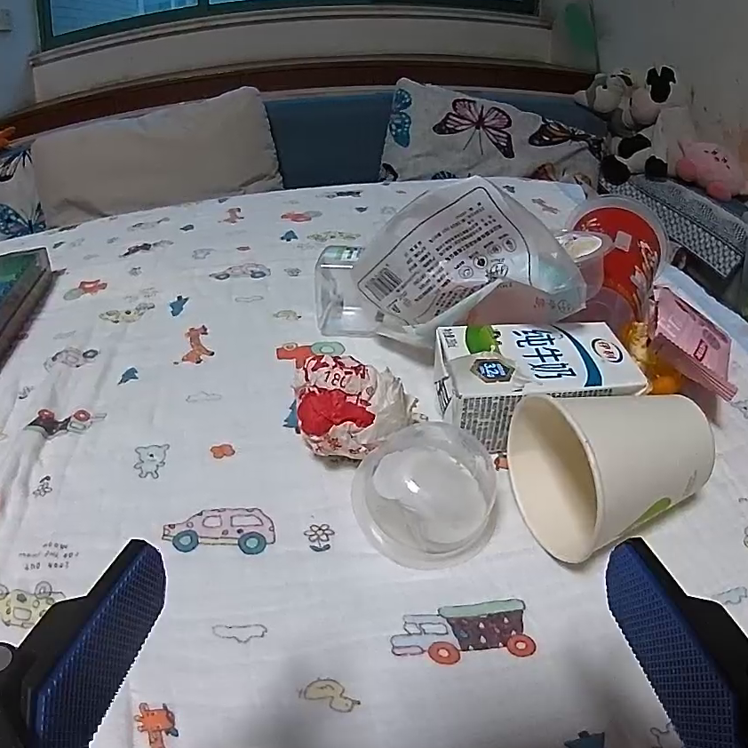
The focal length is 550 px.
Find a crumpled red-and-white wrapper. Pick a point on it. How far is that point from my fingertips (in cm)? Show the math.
Where the fingertips would meet: pixel (379, 533), depth: about 13.1 cm
Crumpled red-and-white wrapper: pixel (346, 402), depth: about 25.5 cm
Ahead = object depth - fingertip depth = 25.5 - 13.1 = 12.4 cm
Right of the fingertips: about -1.6 cm
Down from the fingertips: about -2.9 cm
Straight-line distance = sqrt(ahead^2 + right^2 + down^2) = sqrt(12.4^2 + (-1.6)^2 + (-2.9)^2) = 12.8 cm
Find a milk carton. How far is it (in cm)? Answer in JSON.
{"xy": [533, 376], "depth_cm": 26.9}
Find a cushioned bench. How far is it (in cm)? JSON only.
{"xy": [324, 141], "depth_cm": 129.3}
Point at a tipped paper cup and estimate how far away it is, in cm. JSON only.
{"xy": [612, 474], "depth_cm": 19.9}
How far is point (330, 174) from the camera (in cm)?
133.0
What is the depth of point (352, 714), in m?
0.18
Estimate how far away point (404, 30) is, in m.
1.74
